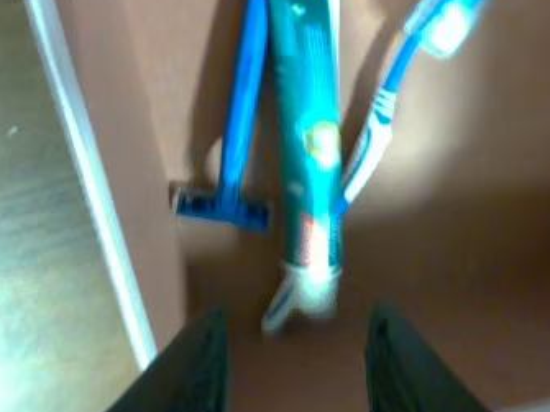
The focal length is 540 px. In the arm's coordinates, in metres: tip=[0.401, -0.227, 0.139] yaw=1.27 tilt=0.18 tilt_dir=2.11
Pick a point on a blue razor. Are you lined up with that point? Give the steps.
Blue razor: at (222, 206)
Spot straight below the gripper: (259, 119)
Offset right in the image ≈ -0.017 m
Offset up in the image ≈ -0.040 m
Image right, in the arm's axes = (cos(yaw), sin(yaw)) = (cos(1.27), sin(1.27)) = (0.296, 0.955)
Image up, in the arm's axes = (-sin(yaw), cos(yaw)) = (-0.955, 0.296)
Move = offset right · image right + offset up · image up = -0.017 · (0.296, 0.955) + (-0.040) · (-0.955, 0.296) = (0.033, -0.028) m
Goal = tip + move = (0.401, -0.227) + (0.033, -0.028) = (0.434, -0.255) m
Length of the move = √(0.033² + (-0.028)²) = 0.043 m
Lined up (within 0.02 m)? 0.043 ≥ 0.02, so no
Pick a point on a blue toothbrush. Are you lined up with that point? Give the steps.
Blue toothbrush: at (444, 17)
Spot straight below the gripper: (259, 119)
Offset right in the image ≈ 0.078 m
Offset up in the image ≈ 0.042 m
Image right, in the arm's axes = (cos(yaw), sin(yaw)) = (cos(1.27), sin(1.27)) = (0.296, 0.955)
Image up, in the arm's axes = (-sin(yaw), cos(yaw)) = (-0.955, 0.296)
Move = offset right · image right + offset up · image up = 0.078 · (0.296, 0.955) + 0.042 · (-0.955, 0.296) = (-0.017, 0.087) m
Goal = tip + move = (0.401, -0.227) + (-0.017, 0.087) = (0.384, -0.140) m
Length of the move = √((-0.017)² + 0.087²) = 0.089 m
Lined up (within 0.02 m)? 0.089 ≥ 0.02, so no
